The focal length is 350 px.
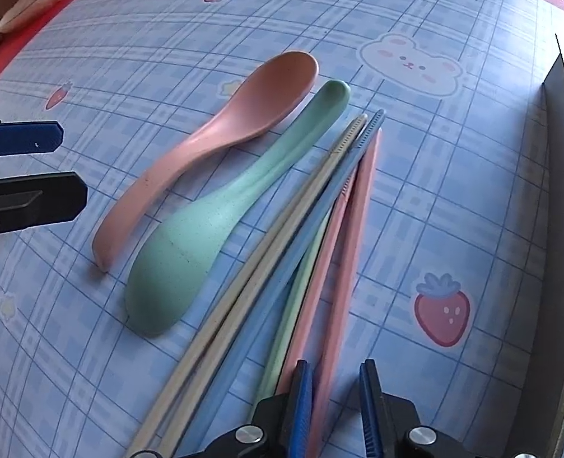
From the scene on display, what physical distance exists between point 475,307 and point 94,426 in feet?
0.603

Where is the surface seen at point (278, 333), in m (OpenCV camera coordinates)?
(-0.002, 0.040, 0.130)

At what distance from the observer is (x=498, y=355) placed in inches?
4.51

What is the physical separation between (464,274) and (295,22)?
204 millimetres

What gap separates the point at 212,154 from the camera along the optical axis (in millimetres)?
159

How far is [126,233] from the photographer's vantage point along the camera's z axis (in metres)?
0.150

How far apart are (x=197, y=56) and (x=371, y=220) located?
0.170 m

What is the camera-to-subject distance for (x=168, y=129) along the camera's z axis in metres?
0.190

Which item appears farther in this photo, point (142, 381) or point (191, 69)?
point (191, 69)

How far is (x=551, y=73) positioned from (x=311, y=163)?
0.175 m

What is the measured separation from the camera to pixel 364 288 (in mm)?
136

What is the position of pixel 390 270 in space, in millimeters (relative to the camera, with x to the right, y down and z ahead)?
(45, 17, 137)

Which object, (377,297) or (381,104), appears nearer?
(377,297)

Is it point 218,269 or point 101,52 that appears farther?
point 101,52

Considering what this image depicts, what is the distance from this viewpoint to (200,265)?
136mm

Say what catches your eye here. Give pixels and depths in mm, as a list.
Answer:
- chopsticks (291, 267): 138 mm

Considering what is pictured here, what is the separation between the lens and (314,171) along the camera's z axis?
160 millimetres

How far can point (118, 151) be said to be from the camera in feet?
0.626
